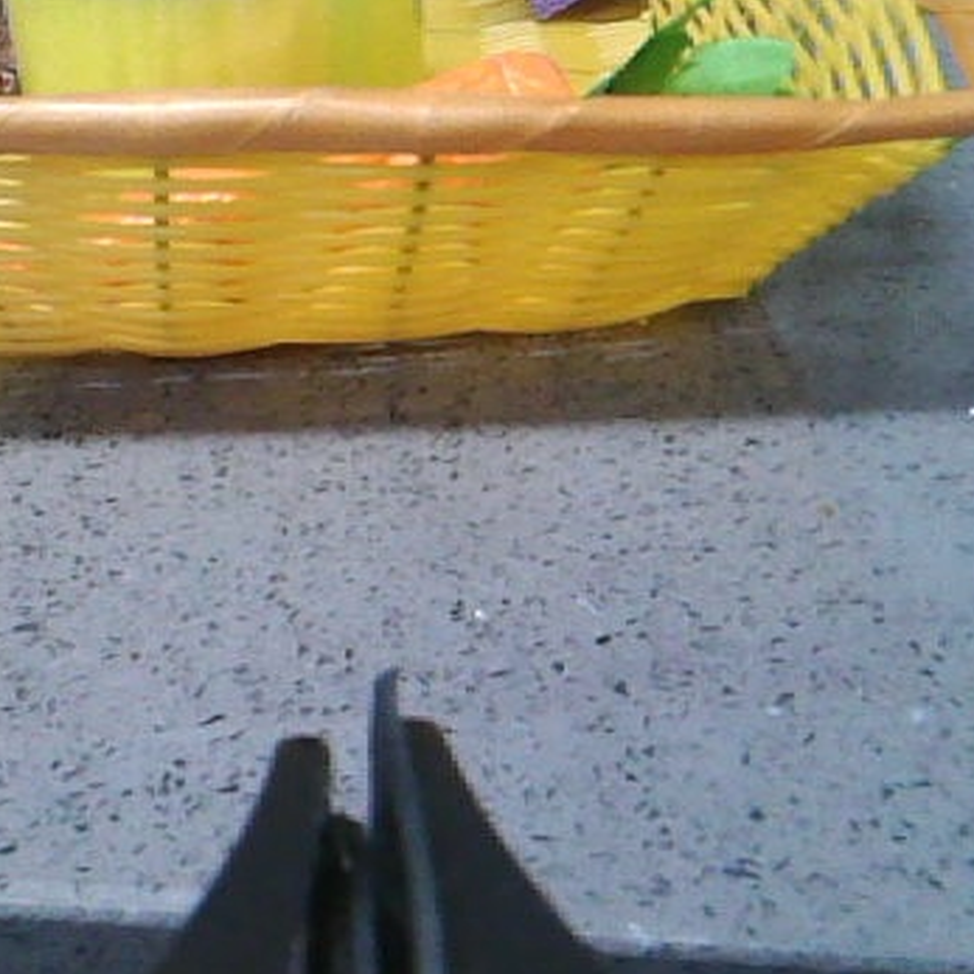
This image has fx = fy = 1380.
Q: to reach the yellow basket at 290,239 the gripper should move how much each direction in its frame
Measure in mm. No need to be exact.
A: Left by 13 millimetres, up by 17 millimetres, forward by 164 millimetres.
